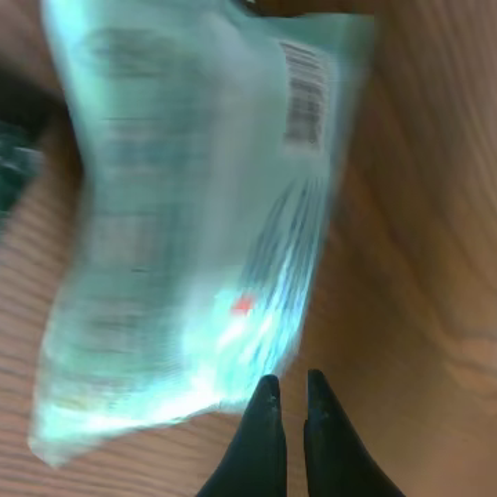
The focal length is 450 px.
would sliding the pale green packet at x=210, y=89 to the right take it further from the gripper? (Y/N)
N
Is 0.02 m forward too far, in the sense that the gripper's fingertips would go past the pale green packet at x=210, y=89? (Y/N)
N
